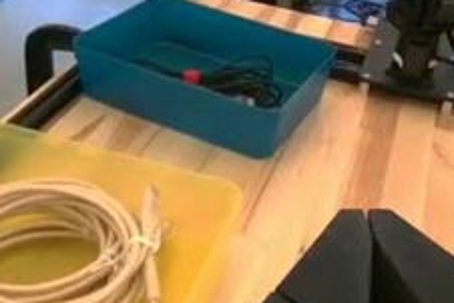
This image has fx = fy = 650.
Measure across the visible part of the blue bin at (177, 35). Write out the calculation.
Actual size: about 26.7 cm
Opposite edges: (86, 32), (311, 107)
Size in pixels = sqrt((311 - 86)^2 + (107 - 32)^2) = 237 px
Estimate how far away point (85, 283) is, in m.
0.46
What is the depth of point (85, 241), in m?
0.54
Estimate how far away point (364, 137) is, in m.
0.75
